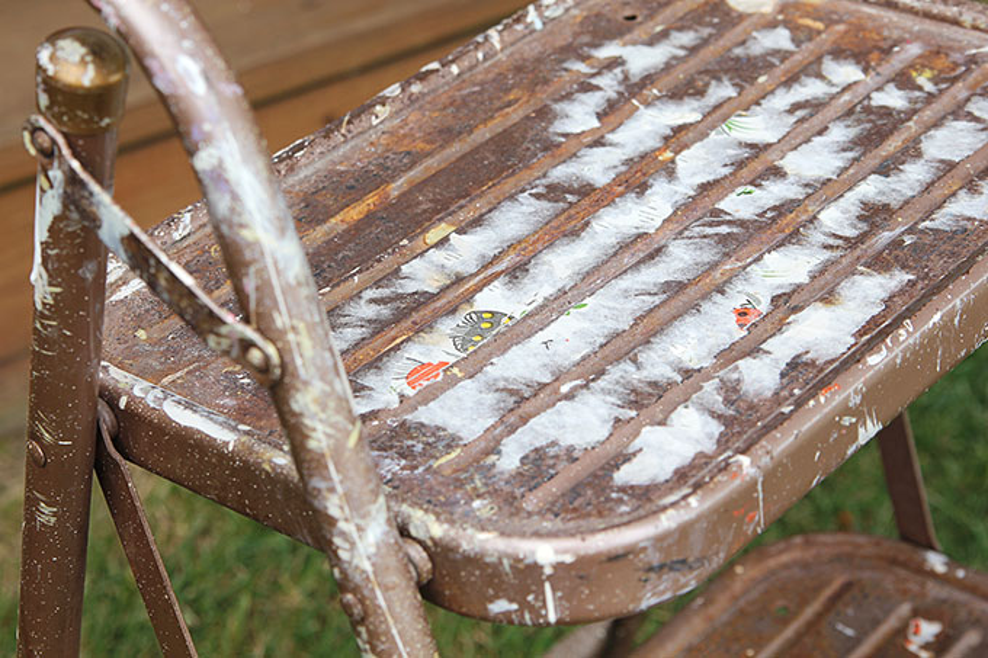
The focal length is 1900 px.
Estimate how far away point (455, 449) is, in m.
0.60
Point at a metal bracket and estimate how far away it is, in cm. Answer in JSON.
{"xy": [148, 257], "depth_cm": 53.5}
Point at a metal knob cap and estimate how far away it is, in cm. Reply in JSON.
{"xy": [82, 80], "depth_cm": 53.2}
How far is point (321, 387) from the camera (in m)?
0.53
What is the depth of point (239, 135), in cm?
52.1
